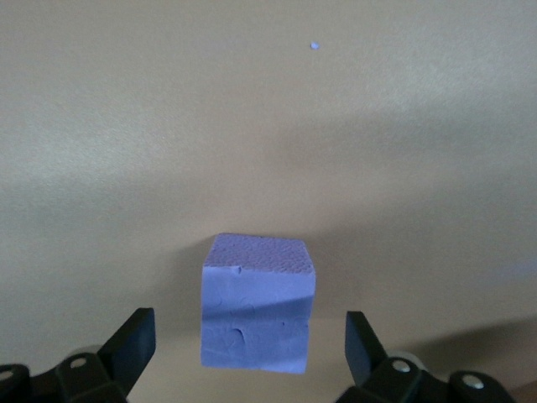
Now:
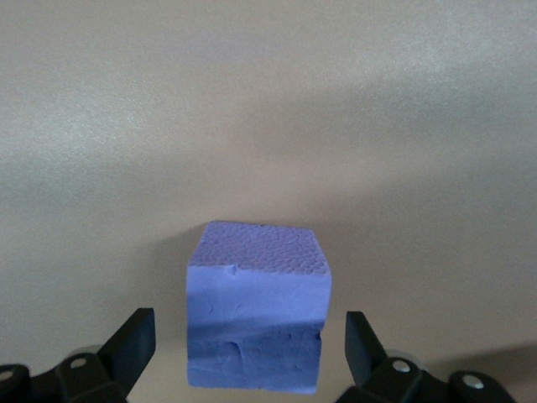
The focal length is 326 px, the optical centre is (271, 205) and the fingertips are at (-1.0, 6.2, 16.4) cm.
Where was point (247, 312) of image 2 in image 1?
[249, 304]
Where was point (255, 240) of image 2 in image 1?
[256, 248]
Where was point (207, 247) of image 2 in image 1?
[217, 253]
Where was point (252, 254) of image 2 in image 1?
[253, 259]
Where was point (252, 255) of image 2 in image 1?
[253, 259]
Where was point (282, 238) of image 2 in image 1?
[278, 247]
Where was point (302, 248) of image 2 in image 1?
[294, 255]
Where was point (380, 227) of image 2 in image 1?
[362, 238]
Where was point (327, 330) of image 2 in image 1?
[313, 318]
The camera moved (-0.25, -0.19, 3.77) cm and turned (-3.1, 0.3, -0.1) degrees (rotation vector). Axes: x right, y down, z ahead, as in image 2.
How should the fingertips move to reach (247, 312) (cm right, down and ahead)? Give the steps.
In image 1: (249, 304)
Lens distortion: small
Corrected for the turn = (249, 304) rotated by (3.1, -0.3, 0.1) degrees = (247, 285)
Parallax in y = 285 − 312 = -27 px
Pixels from centre = 285 − 205 = 80 px
Depth = (focal length × move down − pixels from centre × move ahead) / parallax = (326 × (-0.19) − 80 × 3.77) / (-27) = (-61.94 − 301.6) / (-27) = -363.54 / (-27) = 13.5 cm
Right of the camera = (x − centre x) × depth / focal length = (247 − 271) × 13.5 / 326 = -1.0 cm
Down from the camera = (y − centre y) × depth / focal length = (312 − 205) × 13.5 / 326 = 4.4 cm
From the fingertips = (right, down, depth) − fingertips = (-1.0, 4.4, 13.5) − (-1.0, 6.2, 16.4) = (0.0, -1.8, -2.9) cm
Is that point where the fingertips would close? no
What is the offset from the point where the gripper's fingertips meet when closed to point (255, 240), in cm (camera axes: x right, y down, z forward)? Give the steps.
In image 1: (256, 248)
Lens distortion: small
Corrected for the turn = (256, 248) rotated by (3.1, -0.3, 0.1) degrees = (254, 230)
Parallax in y = 230 − 240 = -10 px
Pixels from centre = 230 − 205 = 25 px
Depth = (focal length × move down − pixels from centre × move ahead) / parallax = (326 × (-0.19) − 25 × 3.77) / (-10) = (-61.94 − 94.25) / (-10) = -156.19 / (-10) = 15.6 cm
Right of the camera = (x − centre x) × depth / focal length = (255 − 271) × 15.6 / 326 = -0.8 cm
Down from the camera = (y − centre y) × depth / focal length = (240 − 205) × 15.6 / 326 = 1.7 cm
From the fingertips = (right, down, depth) − fingertips = (-0.8, 1.7, 15.6) − (-1.0, 6.2, 16.4) = (0.2, -4.5, -0.8) cm
Is that point where the fingertips would close? no
